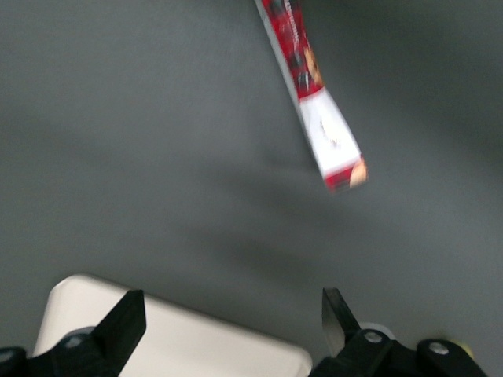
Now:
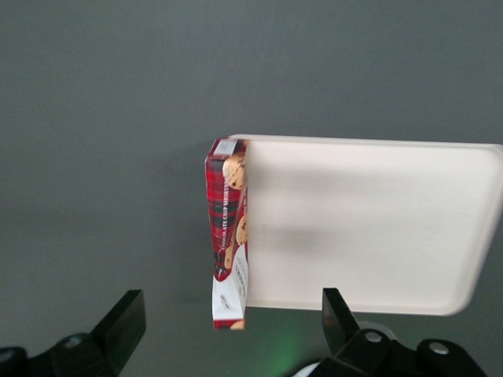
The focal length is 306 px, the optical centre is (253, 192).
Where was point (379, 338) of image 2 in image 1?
on the gripper
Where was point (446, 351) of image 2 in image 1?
on the gripper
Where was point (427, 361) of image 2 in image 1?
on the gripper
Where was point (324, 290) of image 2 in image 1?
on the gripper
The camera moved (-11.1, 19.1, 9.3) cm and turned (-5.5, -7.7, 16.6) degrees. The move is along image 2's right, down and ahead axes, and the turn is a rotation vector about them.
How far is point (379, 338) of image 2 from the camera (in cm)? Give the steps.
In image 1: it moves with the camera, so can't triangulate
Depth by eye: about 10.1 cm
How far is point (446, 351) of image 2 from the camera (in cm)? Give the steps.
In image 1: it moves with the camera, so can't triangulate
Depth by eye: about 9.2 cm
